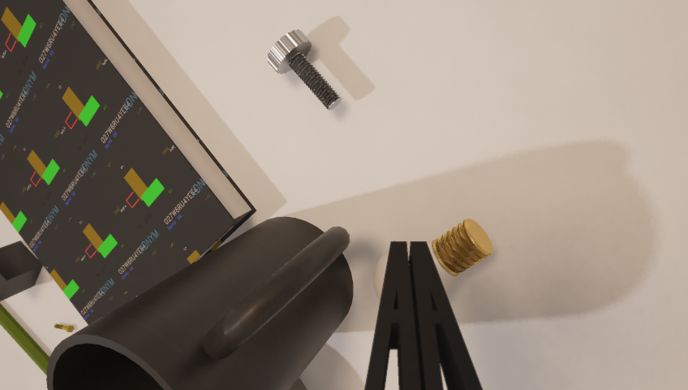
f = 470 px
Prompt: Give me the depth of the mug at pixel <204, 298>.
Response: roughly 0.160 m

Prompt: Work out how much farther the pencil at pixel <23, 340> lies from the camera than the spot at <638, 298> does.
Response: roughly 0.178 m

Prompt: What depth would a depth sensor at the camera report for the spot at <407, 218>?
Response: roughly 0.207 m

Prompt: Which one is farther, camera-wise: the book at pixel <101, 159> or the cube at pixel <17, 270>?
Response: the cube

Prompt: Which is farther out, the spot at <352, 290> or the bolt at pixel <295, 59>?
Response: the spot at <352, 290>

